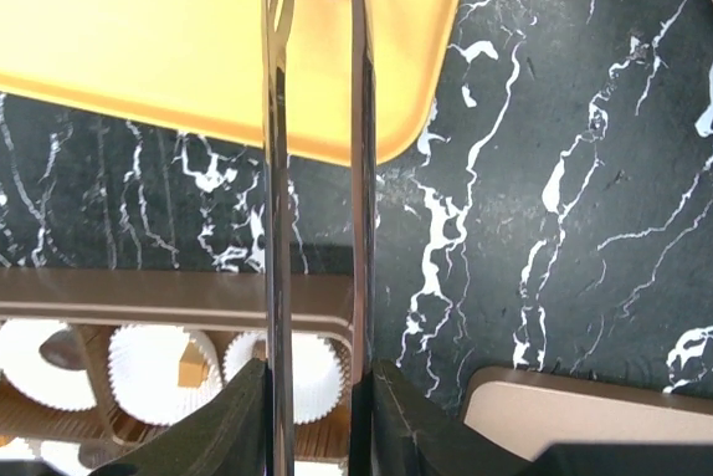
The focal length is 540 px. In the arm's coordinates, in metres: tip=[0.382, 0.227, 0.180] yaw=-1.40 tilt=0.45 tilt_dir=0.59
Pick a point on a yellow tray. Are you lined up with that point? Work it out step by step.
Yellow tray: pixel (134, 55)
Where the gripper would land: (376, 199)
Gap right in the picture ≈ -0.124 m
Gap up in the picture ≈ 0.071 m
Picture right, in the arm's axes = (cos(yaw), sin(yaw)) = (cos(-1.40), sin(-1.40)) = (0.170, -0.985)
Picture up, in the arm's axes = (-sin(yaw), cos(yaw)) = (0.985, 0.170)
Move = gap right × picture right + gap up × picture up = -0.124 × (0.170, -0.985) + 0.071 × (0.985, 0.170) = (0.049, 0.134) m
Target = tip + move = (0.382, 0.227) + (0.049, 0.134) = (0.431, 0.361) m
Length of the move = √(0.049² + 0.134²) = 0.143 m
Lined up (within 0.02 m)? 0.143 ≥ 0.02, so no
